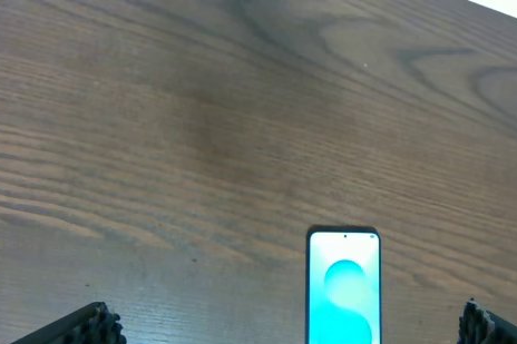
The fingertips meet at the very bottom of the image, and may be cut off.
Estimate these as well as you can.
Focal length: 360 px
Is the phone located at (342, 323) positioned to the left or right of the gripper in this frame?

right

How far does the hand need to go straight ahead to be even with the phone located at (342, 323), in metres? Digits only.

0.188

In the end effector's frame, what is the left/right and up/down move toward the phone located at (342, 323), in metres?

right by 0.048, down by 0.185

